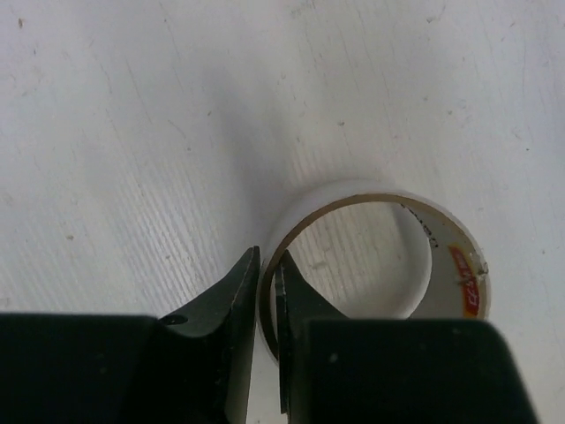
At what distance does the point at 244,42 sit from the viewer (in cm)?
15.4

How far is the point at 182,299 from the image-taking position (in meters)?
0.169

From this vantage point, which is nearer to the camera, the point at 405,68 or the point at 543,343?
the point at 405,68

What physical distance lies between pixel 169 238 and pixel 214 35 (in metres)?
0.094

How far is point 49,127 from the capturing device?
15.2 cm

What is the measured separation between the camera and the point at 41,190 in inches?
6.14

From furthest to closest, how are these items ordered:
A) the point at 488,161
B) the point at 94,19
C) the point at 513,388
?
the point at 488,161 > the point at 94,19 > the point at 513,388

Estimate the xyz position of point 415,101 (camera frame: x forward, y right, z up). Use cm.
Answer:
(16.3, 6.3, 5.5)

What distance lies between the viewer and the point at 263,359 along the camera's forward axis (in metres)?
0.177

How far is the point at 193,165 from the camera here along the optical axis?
16.0 cm

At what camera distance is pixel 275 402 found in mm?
181

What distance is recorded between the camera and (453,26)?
159 mm

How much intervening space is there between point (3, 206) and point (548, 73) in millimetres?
264

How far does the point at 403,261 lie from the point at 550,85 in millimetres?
111

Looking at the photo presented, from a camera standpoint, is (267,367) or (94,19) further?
(267,367)

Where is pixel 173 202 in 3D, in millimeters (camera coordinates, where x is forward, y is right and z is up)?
(162, -51, 7)

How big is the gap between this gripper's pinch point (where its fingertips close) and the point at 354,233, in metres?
0.047

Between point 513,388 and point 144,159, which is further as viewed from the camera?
point 144,159

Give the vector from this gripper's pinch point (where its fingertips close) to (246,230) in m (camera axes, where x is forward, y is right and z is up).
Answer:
(0.017, -0.011, 0.010)

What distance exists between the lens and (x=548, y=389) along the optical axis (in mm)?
192

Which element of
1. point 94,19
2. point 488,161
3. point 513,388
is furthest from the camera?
point 488,161

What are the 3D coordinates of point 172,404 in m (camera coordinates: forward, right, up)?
(0.049, -0.016, -0.026)

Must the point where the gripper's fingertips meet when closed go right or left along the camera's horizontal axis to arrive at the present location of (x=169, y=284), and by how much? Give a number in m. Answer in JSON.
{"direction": "left", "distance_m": 0.049}

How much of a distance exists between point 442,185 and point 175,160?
13.0 centimetres

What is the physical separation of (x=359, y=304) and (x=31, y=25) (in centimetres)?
19.6

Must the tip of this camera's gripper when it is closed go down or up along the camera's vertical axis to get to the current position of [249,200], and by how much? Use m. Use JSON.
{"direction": "up", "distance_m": 0.024}

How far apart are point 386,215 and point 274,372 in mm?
98
